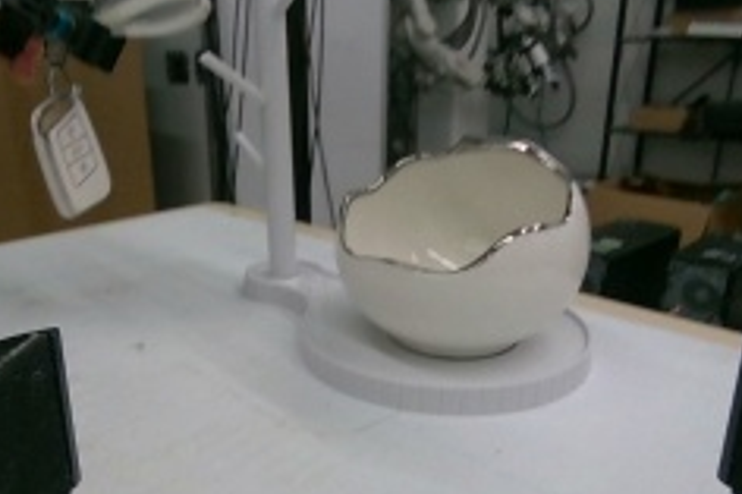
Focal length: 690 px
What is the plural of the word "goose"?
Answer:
Geese
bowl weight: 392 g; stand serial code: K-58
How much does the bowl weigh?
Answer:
The bowl weighs 392 g.
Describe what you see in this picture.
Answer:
A white bowl with a wavy silver rim sits on the round base of a pale stand with a post and pegs. To the left, a white key fob hangs from something dark near the top of the view. Behind the table are shelves, cardboard boxes and machinery, all a little blurry.
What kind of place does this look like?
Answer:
It looks like a robotics lab or workshop, with a white-topped table in front and shelves and equipment behind.
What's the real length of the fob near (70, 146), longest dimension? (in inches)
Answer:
I'd guess 2.5 inches.
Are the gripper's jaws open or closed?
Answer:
Open, with the jaws wide apart.
